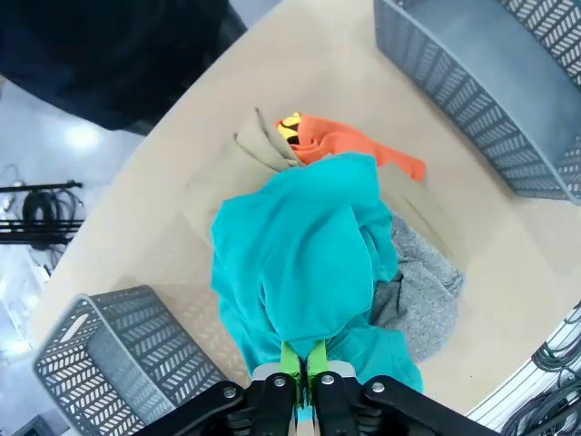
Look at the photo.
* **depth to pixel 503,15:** 318 mm
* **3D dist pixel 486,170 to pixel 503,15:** 236 mm
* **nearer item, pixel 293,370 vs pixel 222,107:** pixel 293,370
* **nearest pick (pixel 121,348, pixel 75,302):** pixel 75,302
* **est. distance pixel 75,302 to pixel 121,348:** 170 mm
